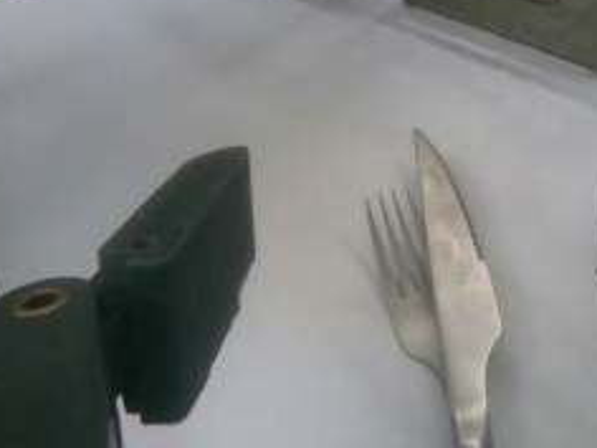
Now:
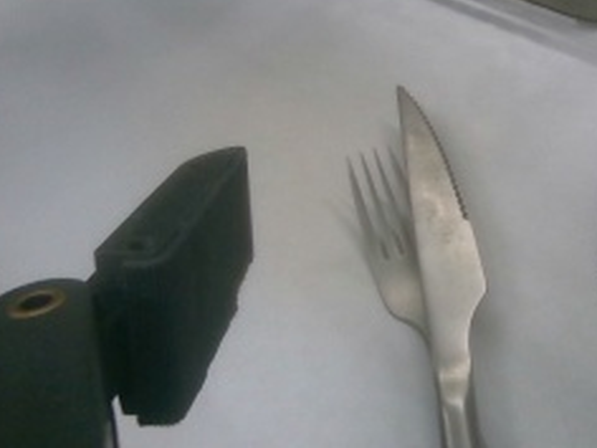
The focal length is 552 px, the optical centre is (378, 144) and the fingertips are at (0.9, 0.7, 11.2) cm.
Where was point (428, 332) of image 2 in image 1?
[444, 373]
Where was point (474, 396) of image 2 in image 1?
[490, 435]
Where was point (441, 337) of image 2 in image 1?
[457, 378]
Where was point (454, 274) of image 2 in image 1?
[469, 314]
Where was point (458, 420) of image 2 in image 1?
out of view
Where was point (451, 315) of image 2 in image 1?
[467, 355]
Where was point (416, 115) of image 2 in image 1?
[432, 157]
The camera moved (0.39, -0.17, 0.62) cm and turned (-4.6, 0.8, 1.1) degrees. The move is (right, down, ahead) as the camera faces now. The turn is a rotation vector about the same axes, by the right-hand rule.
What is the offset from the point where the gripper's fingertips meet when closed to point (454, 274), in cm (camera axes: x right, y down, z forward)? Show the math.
Match in image 1: (469, 314)
Lens distortion: small
Corrected for the turn = (469, 314) rotated by (4.6, -0.8, -1.1) degrees = (462, 265)
Parallax in y = 265 - 274 = -9 px, too small to triangulate
Depth ≈ 17.6 cm
Right of the camera = (x - centre x) * depth / focal length = (454 - 378) * 17.6 / 552 = 2.4 cm
Down from the camera = (y - centre y) * depth / focal length = (274 - 144) * 17.6 / 552 = 4.1 cm
Offset = (right, down, depth) - fingertips = (2.4, 4.1, 17.6) - (0.9, 0.7, 11.2) = (1.5, 3.4, 6.4) cm
Would closing now pinch that exact spot? no
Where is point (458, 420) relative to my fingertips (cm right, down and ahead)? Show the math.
Match in image 1: out of view, so can't triangulate
Depth ≈ 15.4 cm
Right of the camera = (x - centre x) * depth / focal length = (458 - 378) * 15.4 / 552 = 2.2 cm
Down from the camera = (y - centre y) * depth / focal length = (420 - 144) * 15.4 / 552 = 7.7 cm
Offset = (right, down, depth) - fingertips = (2.2, 7.7, 15.4) - (0.9, 0.7, 11.2) = (1.3, 7.0, 4.2) cm
Would closing now pinch that exact spot? no
